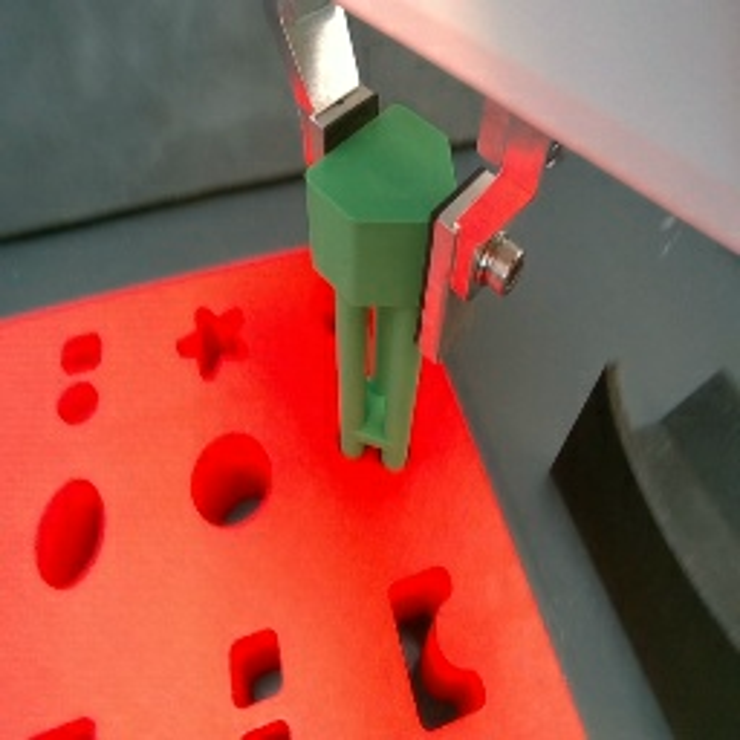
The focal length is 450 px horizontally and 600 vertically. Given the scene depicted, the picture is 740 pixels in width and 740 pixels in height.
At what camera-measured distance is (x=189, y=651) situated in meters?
0.171

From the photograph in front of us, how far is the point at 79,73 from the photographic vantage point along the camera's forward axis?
1.120 ft

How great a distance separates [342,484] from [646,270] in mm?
290

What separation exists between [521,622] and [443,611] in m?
0.031

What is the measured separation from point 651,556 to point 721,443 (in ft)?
0.315

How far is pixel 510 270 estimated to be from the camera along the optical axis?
10.4 centimetres

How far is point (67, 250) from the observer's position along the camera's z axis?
0.348 meters

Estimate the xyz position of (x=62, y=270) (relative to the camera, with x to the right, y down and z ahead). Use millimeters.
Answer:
(-225, -58, 338)

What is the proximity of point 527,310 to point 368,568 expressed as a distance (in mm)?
206

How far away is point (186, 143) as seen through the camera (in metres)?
0.364

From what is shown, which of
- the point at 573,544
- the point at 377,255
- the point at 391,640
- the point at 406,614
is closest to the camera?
the point at 377,255

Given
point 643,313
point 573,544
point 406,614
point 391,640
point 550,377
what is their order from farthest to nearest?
point 643,313
point 550,377
point 573,544
point 406,614
point 391,640

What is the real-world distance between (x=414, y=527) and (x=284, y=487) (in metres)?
0.059

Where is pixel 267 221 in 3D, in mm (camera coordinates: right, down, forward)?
(-76, -93, 367)

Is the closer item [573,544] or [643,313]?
[573,544]

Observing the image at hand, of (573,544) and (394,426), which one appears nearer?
(394,426)

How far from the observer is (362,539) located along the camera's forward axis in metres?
0.193

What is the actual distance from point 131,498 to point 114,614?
38mm

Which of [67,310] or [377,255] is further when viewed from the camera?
[67,310]

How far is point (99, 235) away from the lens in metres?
0.357

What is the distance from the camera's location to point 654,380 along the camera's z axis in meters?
0.300

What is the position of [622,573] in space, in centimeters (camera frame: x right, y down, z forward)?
(12.7, 7.3, 21.8)

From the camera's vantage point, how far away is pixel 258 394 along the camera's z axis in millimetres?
227
